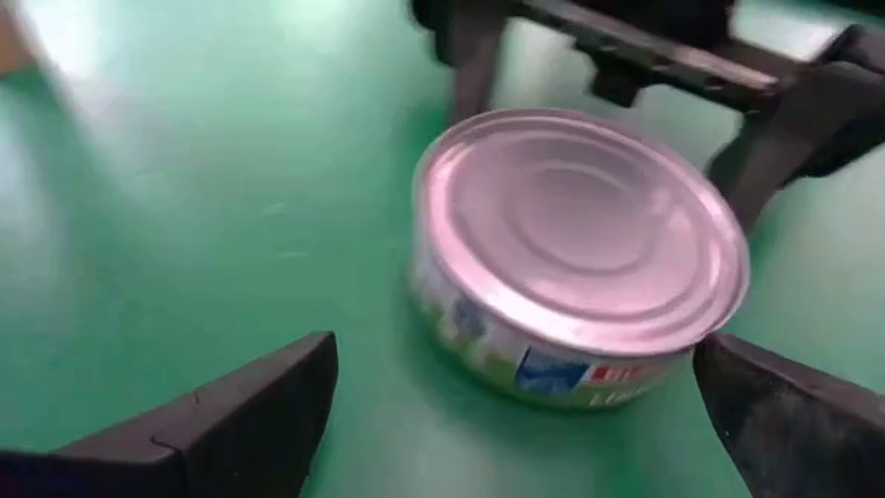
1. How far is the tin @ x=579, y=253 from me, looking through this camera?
It's about 0.111 m away.
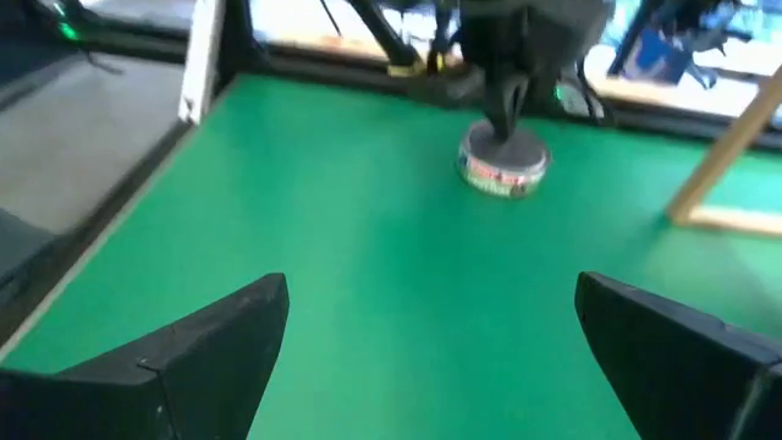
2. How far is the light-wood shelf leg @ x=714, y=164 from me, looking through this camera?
It's about 0.348 m away.
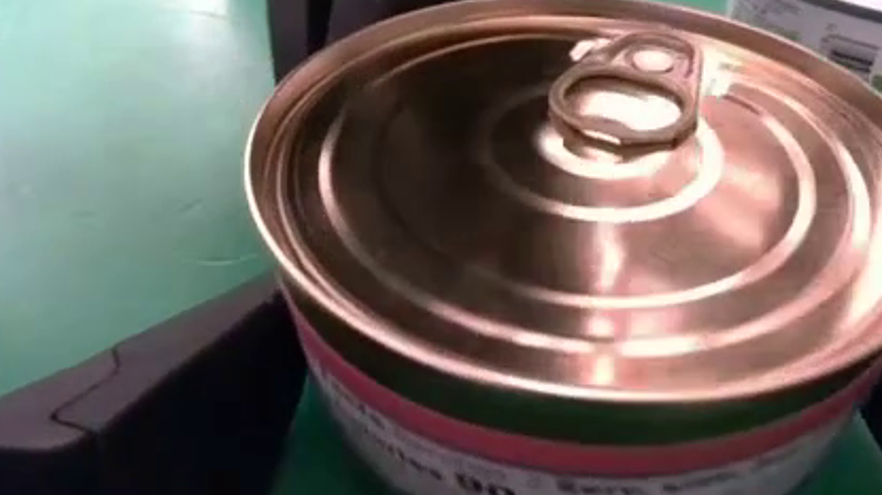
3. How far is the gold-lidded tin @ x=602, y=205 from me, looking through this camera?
It's about 0.083 m away.
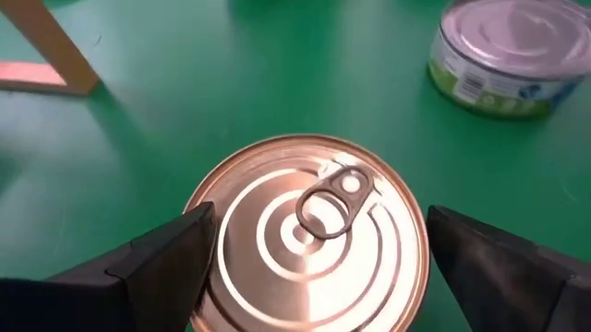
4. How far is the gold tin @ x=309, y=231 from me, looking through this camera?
It's about 0.097 m away.
